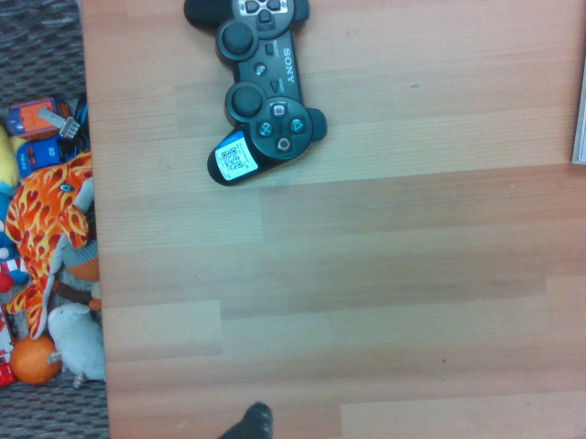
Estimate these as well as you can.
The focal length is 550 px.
Q: Distance from camera to the surface at <75, 152> minus distance to the surface at <255, 300>: what is it?
A: 0.44 meters farther.
Q: What's the z-distance of the gamepad located at <261, 87> from the camera?
A: 0.40 meters, roughly.
Q: how much further back is the surface at <70, 411> compared to the white label located at <235, 158>
A: Something like 0.35 meters.
